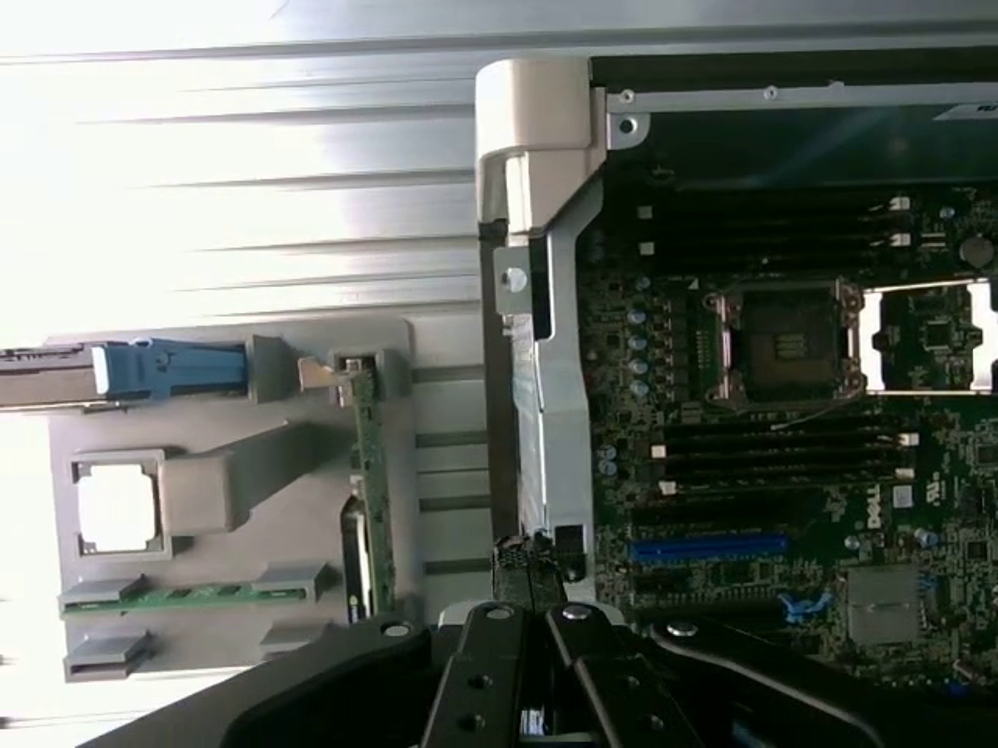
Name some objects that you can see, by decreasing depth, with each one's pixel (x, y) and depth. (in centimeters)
1. gray component tray: [300, 525]; 37.1 cm
2. green motherboard: [794, 401]; 36.1 cm
3. open computer chassis: [743, 338]; 35.9 cm
4. green RAM module: [203, 596]; 35.1 cm

